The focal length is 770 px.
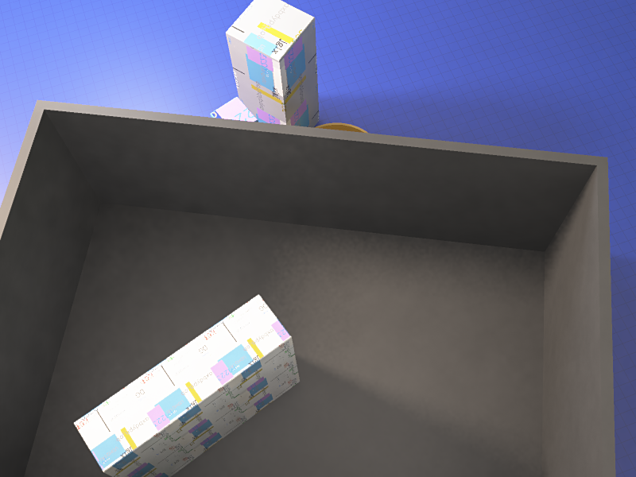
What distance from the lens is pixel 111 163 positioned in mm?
911

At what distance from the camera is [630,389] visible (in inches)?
35.37

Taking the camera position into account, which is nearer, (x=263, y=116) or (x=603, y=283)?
(x=603, y=283)

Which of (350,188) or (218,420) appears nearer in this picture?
(218,420)

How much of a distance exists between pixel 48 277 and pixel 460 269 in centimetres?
49.4

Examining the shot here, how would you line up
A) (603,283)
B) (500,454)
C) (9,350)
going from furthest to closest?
1. (500,454)
2. (9,350)
3. (603,283)

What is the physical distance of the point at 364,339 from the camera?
92.9 centimetres

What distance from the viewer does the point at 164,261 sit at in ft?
3.21

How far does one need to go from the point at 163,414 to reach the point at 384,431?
280 millimetres

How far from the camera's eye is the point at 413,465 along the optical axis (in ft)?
2.84

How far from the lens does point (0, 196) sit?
40.44 inches

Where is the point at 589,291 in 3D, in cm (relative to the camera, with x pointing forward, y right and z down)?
(75.0, 26.5, 5.2)

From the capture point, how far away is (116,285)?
3.172 feet

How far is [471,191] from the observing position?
0.86m

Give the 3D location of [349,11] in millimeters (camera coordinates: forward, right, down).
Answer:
(1143, 47, -338)

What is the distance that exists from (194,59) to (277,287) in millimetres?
379

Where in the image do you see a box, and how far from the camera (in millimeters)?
(193,396), 728 millimeters

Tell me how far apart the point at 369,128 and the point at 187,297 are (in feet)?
1.11
